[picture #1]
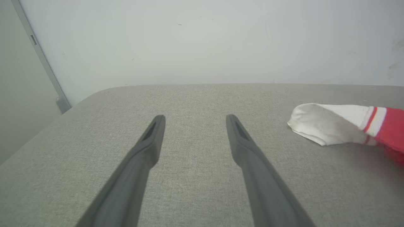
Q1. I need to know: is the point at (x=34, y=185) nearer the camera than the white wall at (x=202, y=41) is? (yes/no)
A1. Yes

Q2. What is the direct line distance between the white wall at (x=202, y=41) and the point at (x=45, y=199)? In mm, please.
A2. Straight line: 589 mm.

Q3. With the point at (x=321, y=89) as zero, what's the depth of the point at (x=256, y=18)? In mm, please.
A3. The point at (x=256, y=18) sits 116 mm further back.

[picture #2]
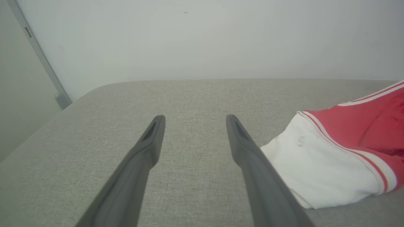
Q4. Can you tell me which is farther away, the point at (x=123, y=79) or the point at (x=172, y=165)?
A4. The point at (x=123, y=79).

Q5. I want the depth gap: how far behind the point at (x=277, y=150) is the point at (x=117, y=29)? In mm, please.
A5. Looks like 336 mm.

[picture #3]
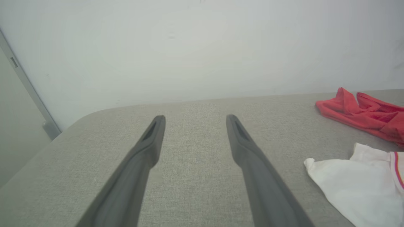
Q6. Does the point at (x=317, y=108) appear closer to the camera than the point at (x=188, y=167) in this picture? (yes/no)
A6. No

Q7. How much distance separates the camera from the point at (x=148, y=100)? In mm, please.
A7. Around 646 mm.

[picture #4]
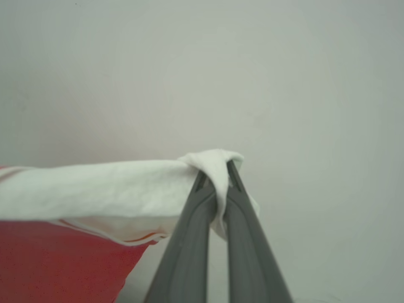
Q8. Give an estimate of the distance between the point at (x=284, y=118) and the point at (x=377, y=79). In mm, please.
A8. Roughly 153 mm.

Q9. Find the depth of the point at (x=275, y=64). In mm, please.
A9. Around 308 mm.

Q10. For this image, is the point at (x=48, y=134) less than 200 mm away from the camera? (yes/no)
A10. No

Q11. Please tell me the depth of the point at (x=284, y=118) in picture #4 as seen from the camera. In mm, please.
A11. It's roughly 328 mm from the lens.

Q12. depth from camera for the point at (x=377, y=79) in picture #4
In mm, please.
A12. It's about 294 mm away.

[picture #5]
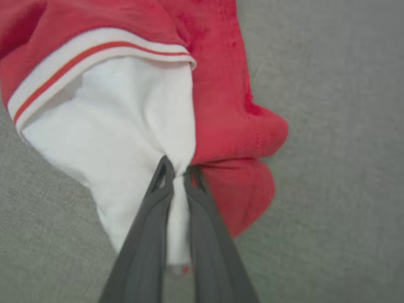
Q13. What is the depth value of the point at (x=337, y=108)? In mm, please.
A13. Its depth is about 172 mm.

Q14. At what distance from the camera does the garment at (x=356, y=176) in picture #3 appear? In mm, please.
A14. About 186 mm.

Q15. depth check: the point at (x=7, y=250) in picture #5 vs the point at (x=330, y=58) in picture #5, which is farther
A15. The point at (x=330, y=58) in picture #5 is deeper.

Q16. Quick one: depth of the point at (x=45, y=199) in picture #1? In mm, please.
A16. About 195 mm.

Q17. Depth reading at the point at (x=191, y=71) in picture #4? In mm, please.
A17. Approximately 336 mm.

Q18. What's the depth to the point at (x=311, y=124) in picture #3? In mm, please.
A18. Estimated at 302 mm.

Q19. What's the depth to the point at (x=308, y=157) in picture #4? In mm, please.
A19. Looks like 340 mm.

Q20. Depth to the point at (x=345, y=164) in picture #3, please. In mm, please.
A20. The camera is 193 mm from the point at (x=345, y=164) in picture #3.

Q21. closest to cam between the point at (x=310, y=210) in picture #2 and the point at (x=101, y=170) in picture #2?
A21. The point at (x=310, y=210) in picture #2 is the nearer one.

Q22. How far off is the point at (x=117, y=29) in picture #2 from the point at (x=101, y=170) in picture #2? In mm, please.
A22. Best guess: 532 mm.

